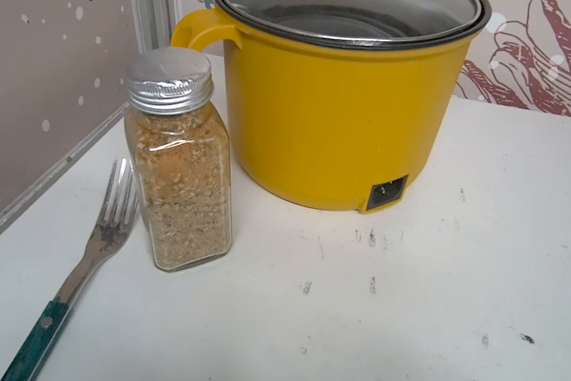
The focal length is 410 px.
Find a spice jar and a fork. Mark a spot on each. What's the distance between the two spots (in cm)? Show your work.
Spice jar: at (181, 164), depth ≈ 20.6 cm
Fork: at (77, 278), depth ≈ 24.6 cm
Offset in the image plane ≈ 9.3 cm
Depth offset = 24.6 - 20.6 = 4.0 cm
Straight-line distance = sqrt(offset in the image plane^2 + depth offset^2) = sqrt(9.3^2 + 4.0^2) = 10.1 cm
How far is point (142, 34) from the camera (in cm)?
48.8
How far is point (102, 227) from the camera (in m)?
0.28
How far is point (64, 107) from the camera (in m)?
0.40
